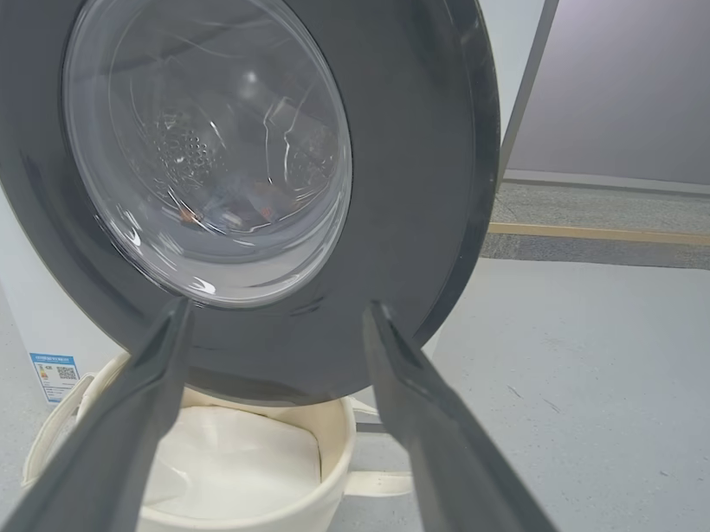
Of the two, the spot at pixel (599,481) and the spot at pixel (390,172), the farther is the spot at pixel (599,481).
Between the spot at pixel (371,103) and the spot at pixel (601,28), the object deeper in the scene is the spot at pixel (601,28).
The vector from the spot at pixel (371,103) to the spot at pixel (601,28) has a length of 144.3 cm.
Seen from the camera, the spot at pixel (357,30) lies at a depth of 25.8 cm.
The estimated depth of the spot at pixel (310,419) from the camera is 57.7 cm.
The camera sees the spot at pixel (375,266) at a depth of 33.0 cm.
